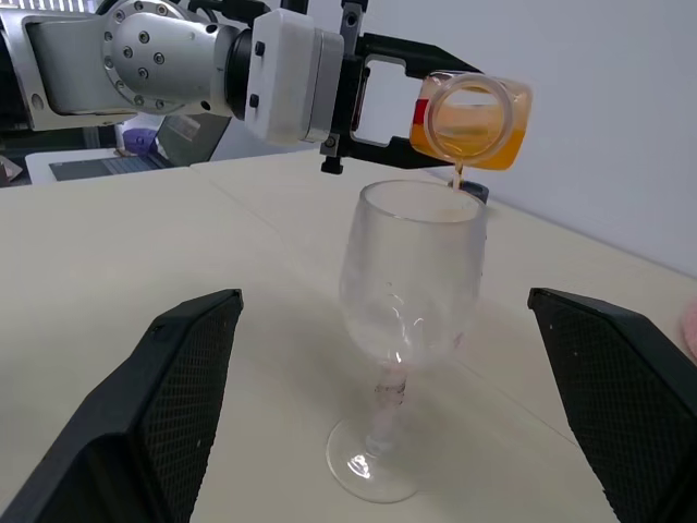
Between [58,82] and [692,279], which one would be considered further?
[692,279]

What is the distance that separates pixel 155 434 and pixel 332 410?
259 millimetres

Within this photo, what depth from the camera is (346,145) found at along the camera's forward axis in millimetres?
213

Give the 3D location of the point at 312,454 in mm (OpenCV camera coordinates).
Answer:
(-20, 123, 273)

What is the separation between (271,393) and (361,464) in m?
0.082

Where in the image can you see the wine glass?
(408, 295)

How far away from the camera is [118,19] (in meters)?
0.204

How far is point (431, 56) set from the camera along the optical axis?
7.69 inches

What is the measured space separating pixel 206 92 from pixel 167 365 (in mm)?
183

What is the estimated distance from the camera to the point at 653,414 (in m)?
0.063

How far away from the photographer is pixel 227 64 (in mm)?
207

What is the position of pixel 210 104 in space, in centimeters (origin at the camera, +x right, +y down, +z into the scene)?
(-6.8, -8.1, 21.8)

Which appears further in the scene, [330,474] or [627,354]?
[330,474]

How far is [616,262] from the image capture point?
0.568 m

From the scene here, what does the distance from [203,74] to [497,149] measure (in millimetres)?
144

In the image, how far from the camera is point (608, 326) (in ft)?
0.242

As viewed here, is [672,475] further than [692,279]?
No

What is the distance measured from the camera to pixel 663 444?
6.1cm
